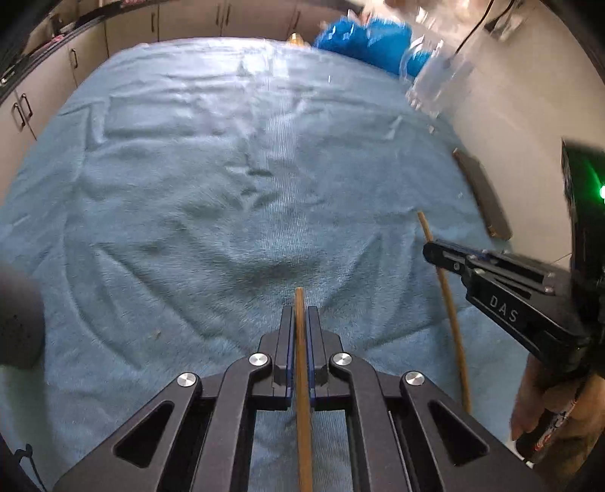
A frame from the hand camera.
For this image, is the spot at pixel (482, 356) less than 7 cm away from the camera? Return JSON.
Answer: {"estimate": false}
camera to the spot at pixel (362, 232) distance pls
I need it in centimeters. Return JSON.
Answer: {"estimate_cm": 18.0}
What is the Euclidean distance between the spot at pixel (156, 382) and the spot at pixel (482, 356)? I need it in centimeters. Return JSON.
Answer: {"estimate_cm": 28.4}
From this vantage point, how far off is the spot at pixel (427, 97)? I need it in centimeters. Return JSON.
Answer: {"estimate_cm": 31.6}
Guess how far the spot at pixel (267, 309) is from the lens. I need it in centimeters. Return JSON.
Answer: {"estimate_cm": 13.8}
